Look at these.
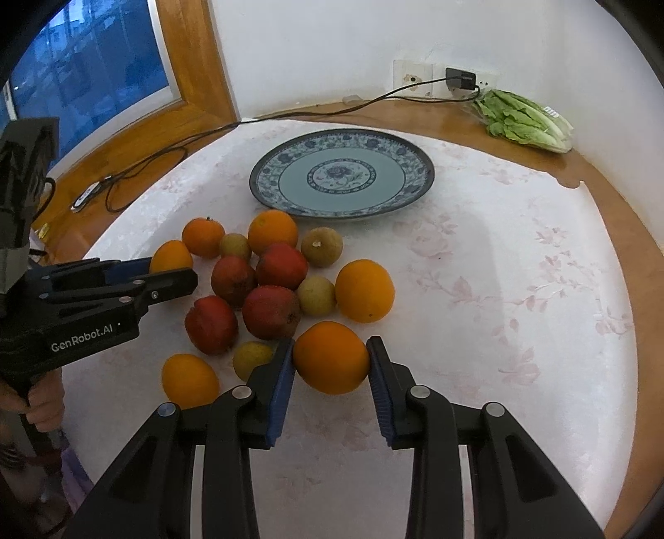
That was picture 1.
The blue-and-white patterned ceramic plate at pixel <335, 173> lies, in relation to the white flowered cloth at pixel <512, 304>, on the left side of it in the image.
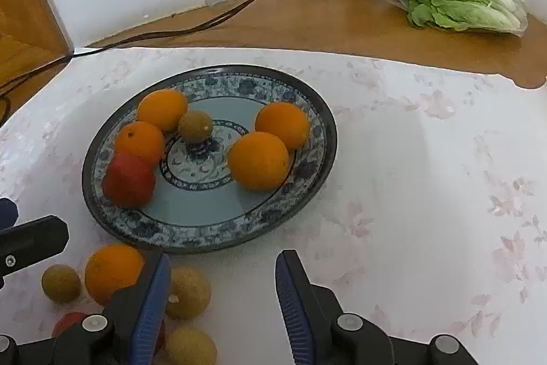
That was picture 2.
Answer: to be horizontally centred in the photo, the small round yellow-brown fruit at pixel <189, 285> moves right.
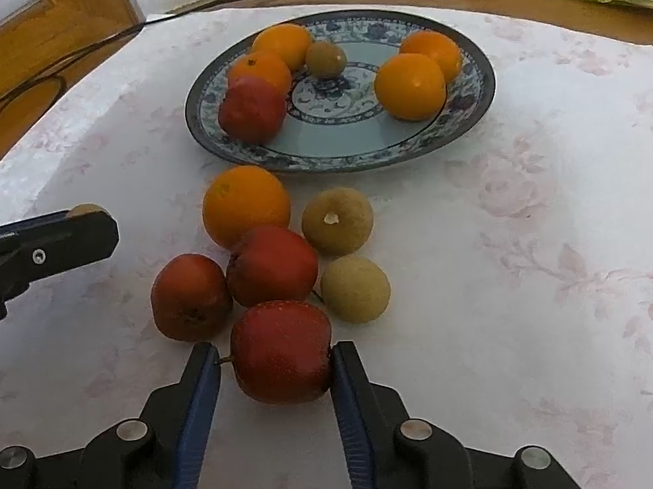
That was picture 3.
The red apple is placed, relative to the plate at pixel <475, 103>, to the left in this shot.
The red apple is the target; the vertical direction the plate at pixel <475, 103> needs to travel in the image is down.
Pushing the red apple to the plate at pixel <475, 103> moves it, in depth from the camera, farther
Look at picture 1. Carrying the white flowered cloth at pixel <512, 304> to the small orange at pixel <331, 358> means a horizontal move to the left in the frame.
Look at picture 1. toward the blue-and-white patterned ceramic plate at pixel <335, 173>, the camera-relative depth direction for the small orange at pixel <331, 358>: farther
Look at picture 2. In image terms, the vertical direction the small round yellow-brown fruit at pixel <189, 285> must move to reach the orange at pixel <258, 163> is up.
